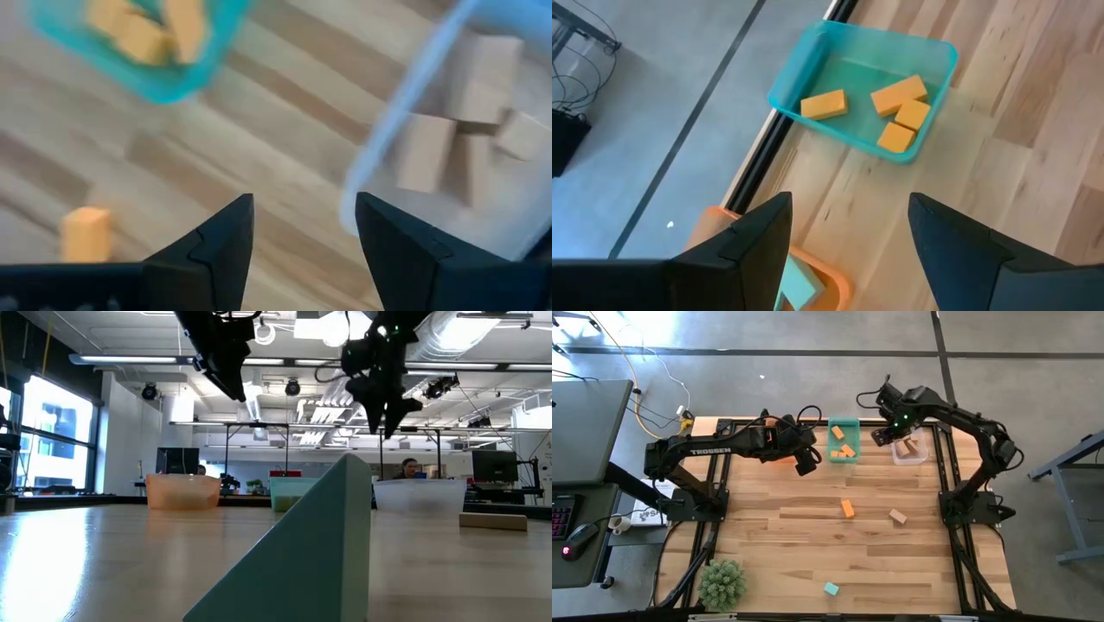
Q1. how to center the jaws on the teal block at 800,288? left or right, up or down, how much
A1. Correction is 4.0 cm to the left and 16.6 cm down.

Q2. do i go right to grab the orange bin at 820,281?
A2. nope

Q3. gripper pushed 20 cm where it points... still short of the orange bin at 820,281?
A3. nope

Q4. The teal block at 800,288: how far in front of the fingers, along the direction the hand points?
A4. Approx. 12.5 cm.

